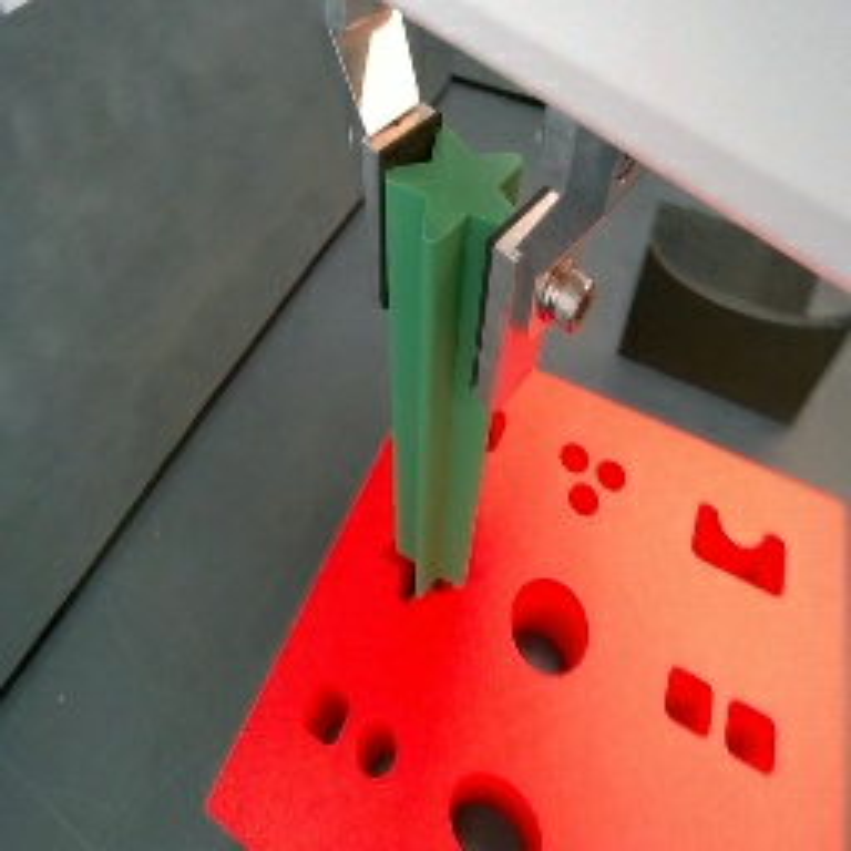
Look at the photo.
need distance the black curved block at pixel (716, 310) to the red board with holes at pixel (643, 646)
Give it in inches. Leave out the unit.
7.1

